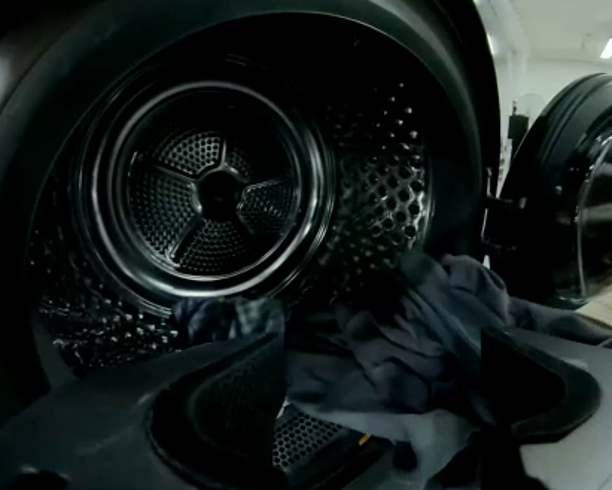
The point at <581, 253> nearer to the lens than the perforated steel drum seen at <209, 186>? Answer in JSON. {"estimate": true}
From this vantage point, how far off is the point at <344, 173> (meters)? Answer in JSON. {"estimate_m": 0.547}
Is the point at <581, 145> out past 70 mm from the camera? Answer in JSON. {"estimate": true}
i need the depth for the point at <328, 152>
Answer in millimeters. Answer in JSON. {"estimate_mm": 552}
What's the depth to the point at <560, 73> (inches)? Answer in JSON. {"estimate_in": 71.2}
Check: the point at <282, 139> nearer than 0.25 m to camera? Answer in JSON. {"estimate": false}
